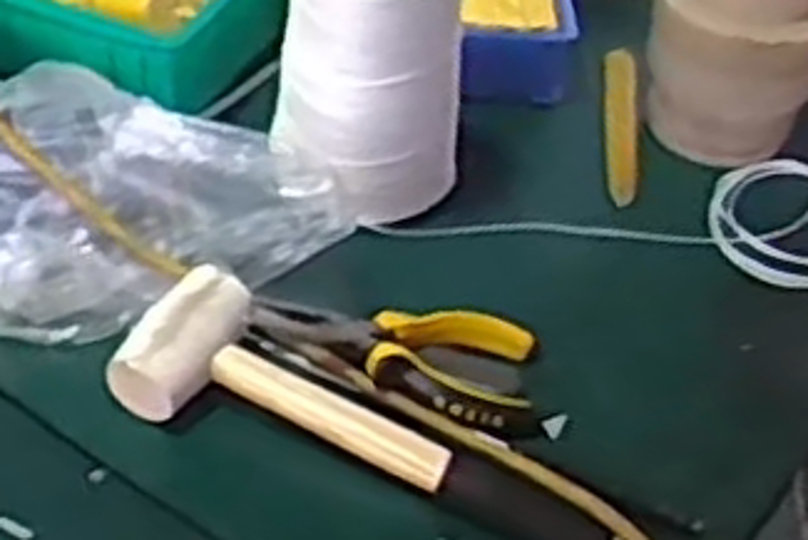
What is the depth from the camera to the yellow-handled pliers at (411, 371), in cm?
80.9
